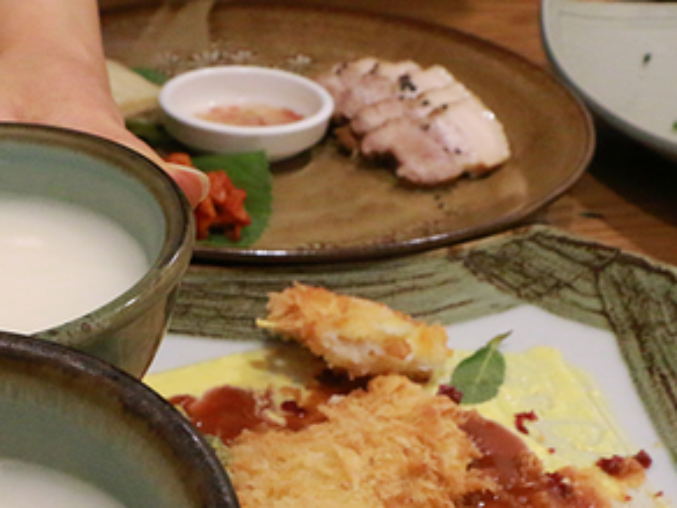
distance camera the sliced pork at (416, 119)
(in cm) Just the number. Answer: 62.0
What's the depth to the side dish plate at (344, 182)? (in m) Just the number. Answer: 0.622
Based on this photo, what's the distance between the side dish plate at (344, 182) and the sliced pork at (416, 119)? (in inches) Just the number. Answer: 1.8
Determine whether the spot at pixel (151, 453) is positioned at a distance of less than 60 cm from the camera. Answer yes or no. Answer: yes
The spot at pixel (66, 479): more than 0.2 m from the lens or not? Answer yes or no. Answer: yes
